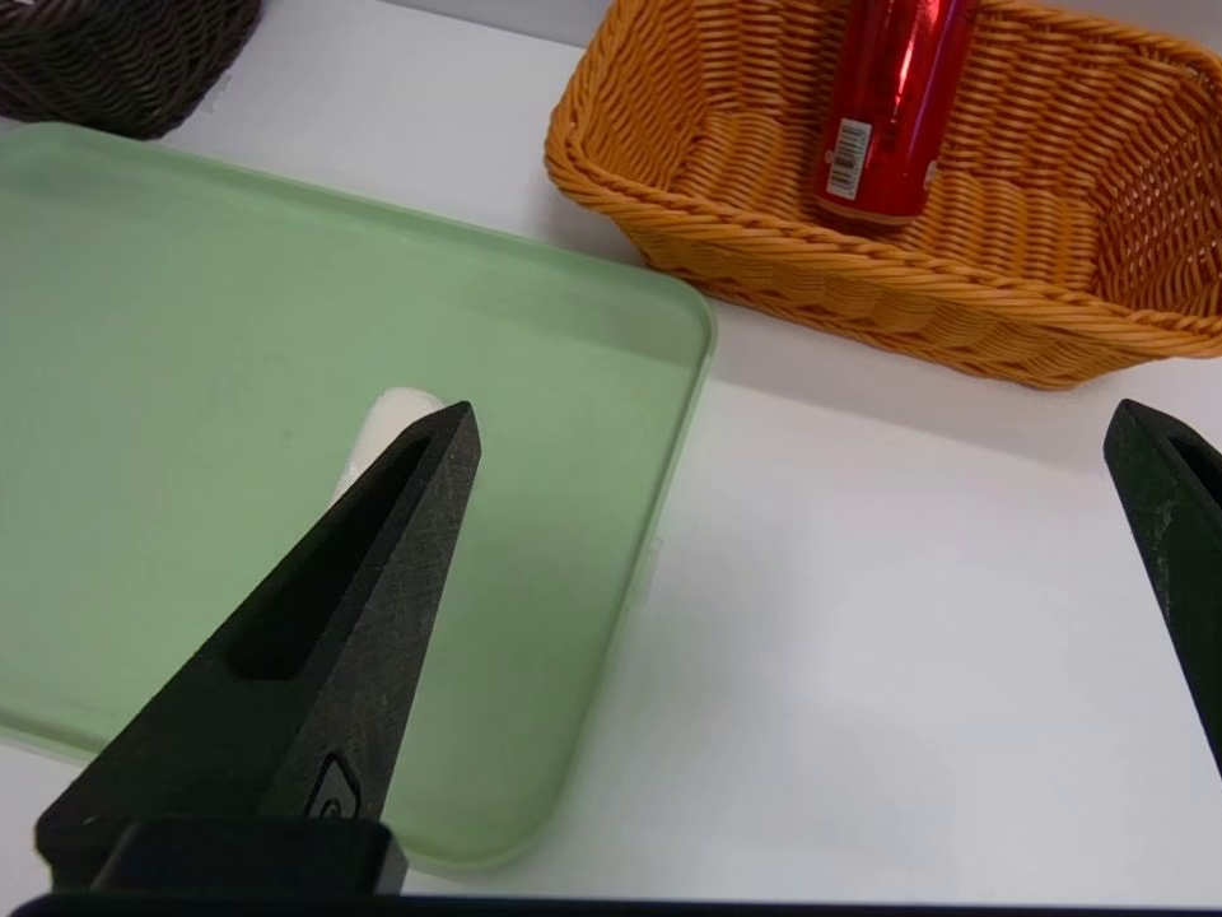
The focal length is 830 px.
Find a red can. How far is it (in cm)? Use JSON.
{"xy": [906, 40], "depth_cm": 36.3}
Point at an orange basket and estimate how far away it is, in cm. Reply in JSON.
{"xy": [1127, 271], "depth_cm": 40.5}
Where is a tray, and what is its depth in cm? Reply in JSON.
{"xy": [171, 307], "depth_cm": 38.5}
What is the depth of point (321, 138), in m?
0.448
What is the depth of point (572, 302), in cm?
40.4
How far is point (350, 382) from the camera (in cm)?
37.2
